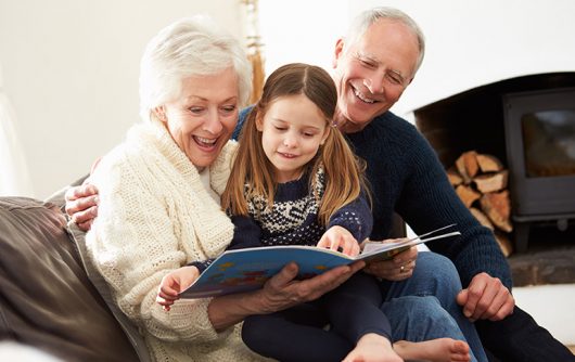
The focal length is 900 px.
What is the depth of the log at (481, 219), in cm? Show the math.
Edges: (471, 207), (493, 230)
Actual size ~ 13.5 cm
Apparent size = sqrt((493 - 471)**2 + (230 - 207)**2) = 32 px
Depth = focal length * actual size / apparent size = 900 * 13.5 / 32 = 379.7 cm
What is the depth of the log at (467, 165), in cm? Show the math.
Edges: (467, 151), (467, 183)
Actual size ~ 13.6 cm
Apparent size = 183 - 151 = 32 px
Depth = focal length * actual size / apparent size = 900 * 13.6 / 32 = 382.5 cm
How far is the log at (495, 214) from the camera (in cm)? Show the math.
Edges: (506, 189), (506, 232)
Actual size ~ 17.9 cm
Apparent size = 232 - 189 = 43 px
Depth = focal length * actual size / apparent size = 900 * 17.9 / 43 = 374.7 cm
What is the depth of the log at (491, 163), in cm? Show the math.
Edges: (477, 163), (501, 163)
Actual size ~ 9.9 cm
Apparent size = 501 - 477 = 24 px
Depth = focal length * actual size / apparent size = 900 * 9.9 / 24 = 371.2 cm
